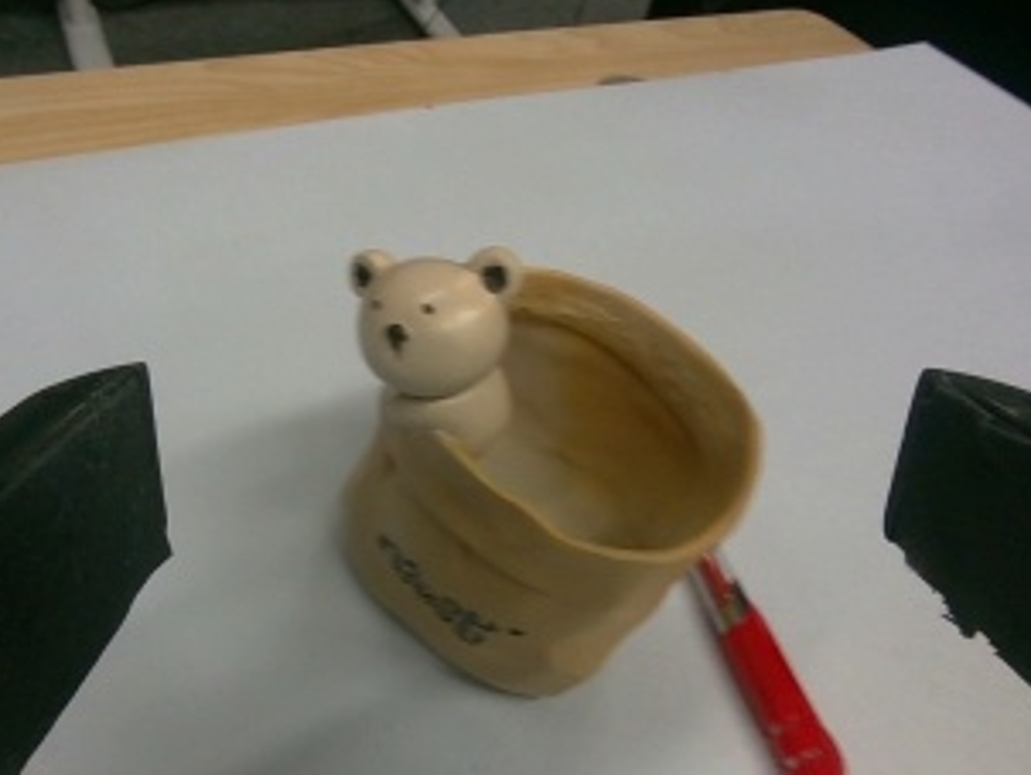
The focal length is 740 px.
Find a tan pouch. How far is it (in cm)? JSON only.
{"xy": [520, 547], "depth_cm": 13.7}
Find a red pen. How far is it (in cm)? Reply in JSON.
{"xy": [797, 739], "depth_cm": 18.3}
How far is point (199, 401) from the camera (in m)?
0.229
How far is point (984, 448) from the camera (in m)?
0.073
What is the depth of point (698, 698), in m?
0.195
